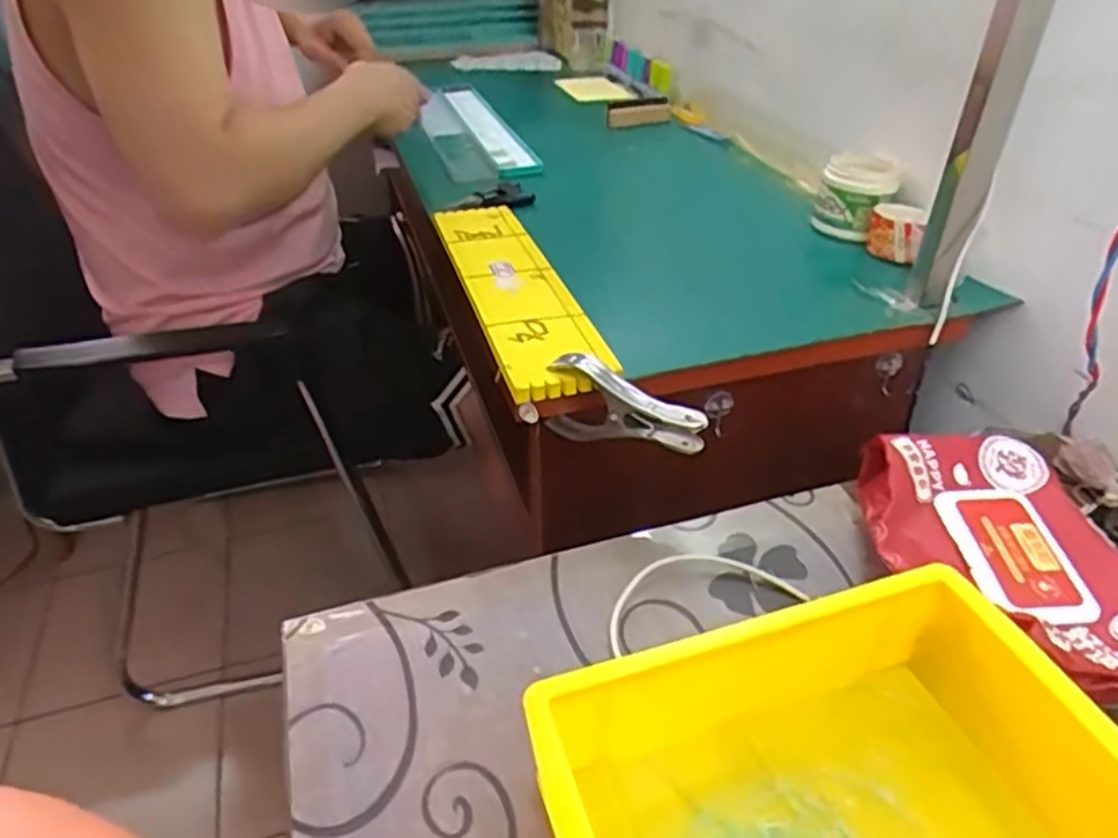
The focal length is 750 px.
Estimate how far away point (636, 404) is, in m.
0.518
